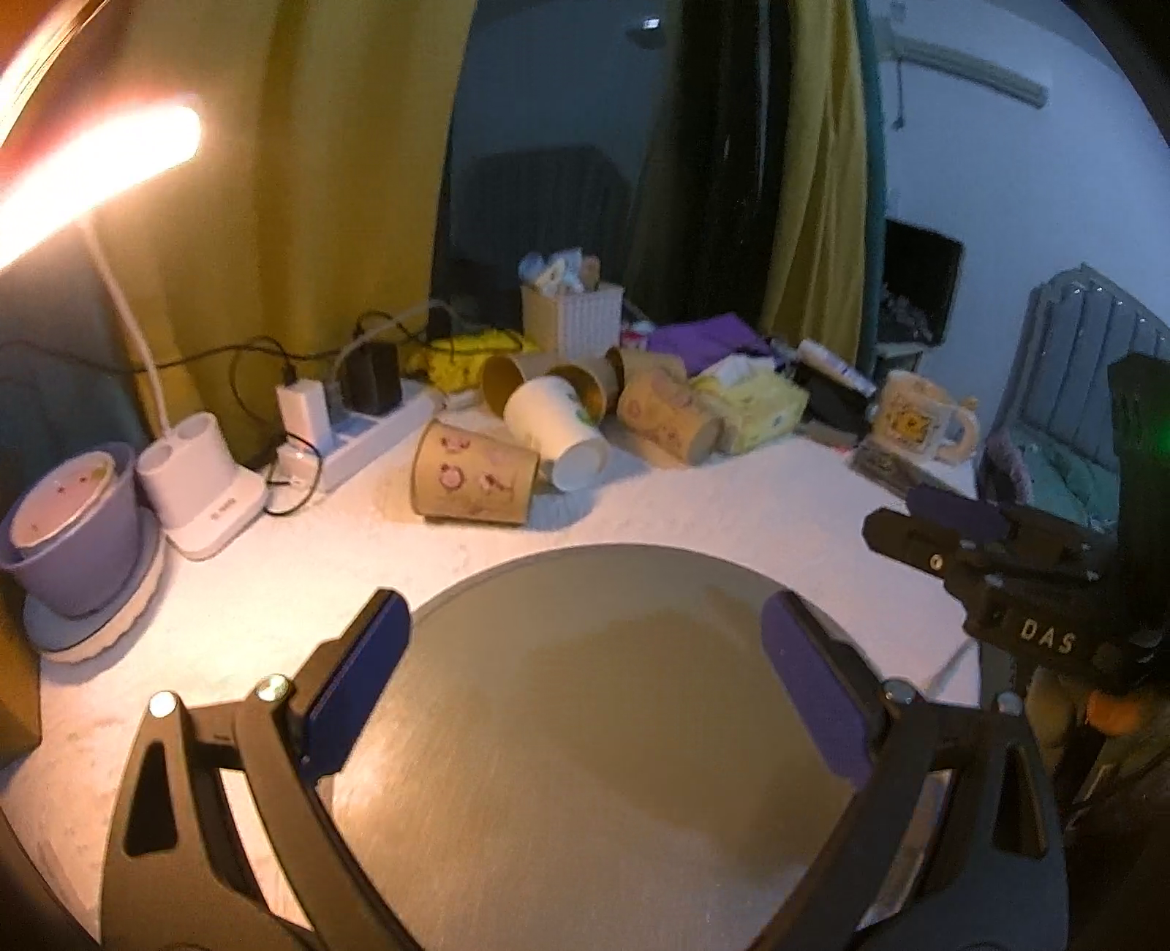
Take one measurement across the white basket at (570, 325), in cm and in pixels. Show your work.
True size: about 12.0 cm
Edges: (524, 323), (621, 320)
Apparent size = sqrt((621 - 524)^2 + (323 - 320)^2) = 97 px
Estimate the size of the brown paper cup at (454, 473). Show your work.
True size: about 8.4 cm
Edges: (412, 465), (532, 490)
Apparent size = sqrt((532 - 412)^2 + (490 - 465)^2) = 123 px
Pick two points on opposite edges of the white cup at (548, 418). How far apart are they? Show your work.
True size: about 10.0 cm
Edges: (524, 384), (593, 480)
Apparent size = sqrt((593 - 524)^2 + (480 - 384)^2) = 118 px
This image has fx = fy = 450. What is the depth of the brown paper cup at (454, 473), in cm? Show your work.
Depth = focal length * true size / apparent size = 450 * 8.4 / 123 = 30.7 cm
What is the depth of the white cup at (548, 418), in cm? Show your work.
Depth = focal length * true size / apparent size = 450 * 10.0 / 118 = 38.1 cm
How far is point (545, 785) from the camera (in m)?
0.168
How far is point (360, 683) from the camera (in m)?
0.080
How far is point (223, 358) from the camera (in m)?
0.290
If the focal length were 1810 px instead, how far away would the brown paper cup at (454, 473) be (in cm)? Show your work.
Depth = focal length * true size / apparent size = 1810 * 8.4 / 123 = 123.6 cm
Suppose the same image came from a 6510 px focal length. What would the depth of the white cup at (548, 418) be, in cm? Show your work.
Depth = focal length * true size / apparent size = 6510 * 10.0 / 118 = 551.7 cm
